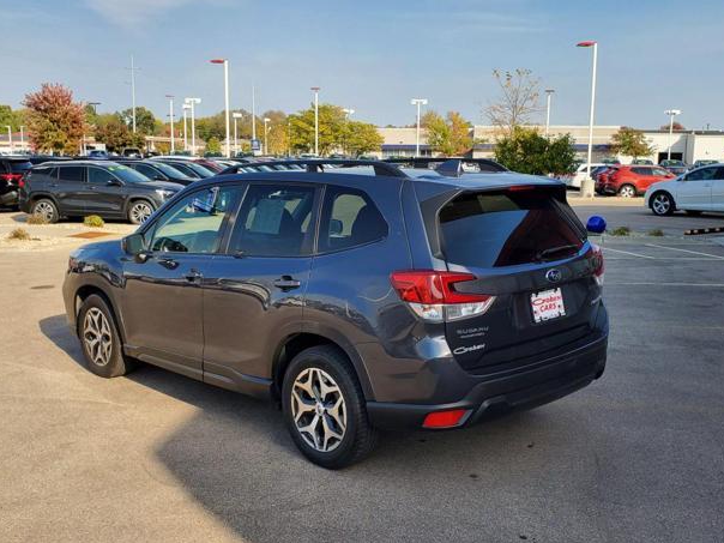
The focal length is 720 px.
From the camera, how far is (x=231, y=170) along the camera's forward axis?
533 cm

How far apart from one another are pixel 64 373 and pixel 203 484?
2775 mm

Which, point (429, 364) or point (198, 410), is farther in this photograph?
point (198, 410)

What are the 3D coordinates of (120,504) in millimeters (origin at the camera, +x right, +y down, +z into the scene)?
(-1306, 1257, 3890)

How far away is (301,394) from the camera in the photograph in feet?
14.5

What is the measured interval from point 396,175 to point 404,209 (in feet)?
0.89

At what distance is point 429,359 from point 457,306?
0.31 meters

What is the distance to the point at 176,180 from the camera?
68.5ft

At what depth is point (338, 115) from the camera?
76.1 m

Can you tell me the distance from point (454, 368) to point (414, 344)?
0.81ft

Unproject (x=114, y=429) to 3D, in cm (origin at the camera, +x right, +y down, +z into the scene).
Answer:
(-171, 109, 497)

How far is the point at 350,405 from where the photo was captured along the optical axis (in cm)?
409

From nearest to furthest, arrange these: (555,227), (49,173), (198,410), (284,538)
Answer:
(284,538), (555,227), (198,410), (49,173)

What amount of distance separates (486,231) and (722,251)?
12573mm

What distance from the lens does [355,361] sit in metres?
4.01

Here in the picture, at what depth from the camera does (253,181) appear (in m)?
4.90

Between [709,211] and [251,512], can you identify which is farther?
[709,211]

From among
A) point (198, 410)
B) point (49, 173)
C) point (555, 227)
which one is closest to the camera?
point (555, 227)

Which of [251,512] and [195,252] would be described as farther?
[195,252]

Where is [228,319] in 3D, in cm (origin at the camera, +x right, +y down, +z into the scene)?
(-89, 32, 478)

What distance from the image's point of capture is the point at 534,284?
407cm

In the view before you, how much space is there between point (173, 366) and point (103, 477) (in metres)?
1.25

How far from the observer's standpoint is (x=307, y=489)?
4.07 meters
